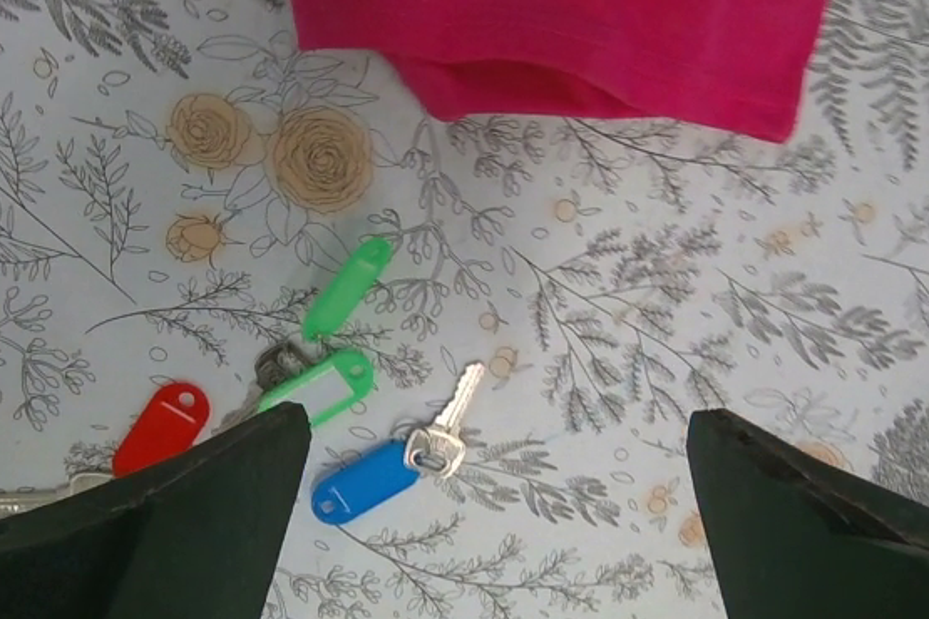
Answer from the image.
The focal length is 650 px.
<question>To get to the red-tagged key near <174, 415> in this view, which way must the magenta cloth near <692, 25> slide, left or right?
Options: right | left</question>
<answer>left</answer>
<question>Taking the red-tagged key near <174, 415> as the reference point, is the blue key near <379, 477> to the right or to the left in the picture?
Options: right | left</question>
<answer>right</answer>
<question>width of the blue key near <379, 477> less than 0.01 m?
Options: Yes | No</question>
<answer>No</answer>
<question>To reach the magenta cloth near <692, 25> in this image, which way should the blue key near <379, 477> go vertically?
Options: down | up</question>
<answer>up</answer>
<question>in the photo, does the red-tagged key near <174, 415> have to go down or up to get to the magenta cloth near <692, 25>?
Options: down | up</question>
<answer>up</answer>
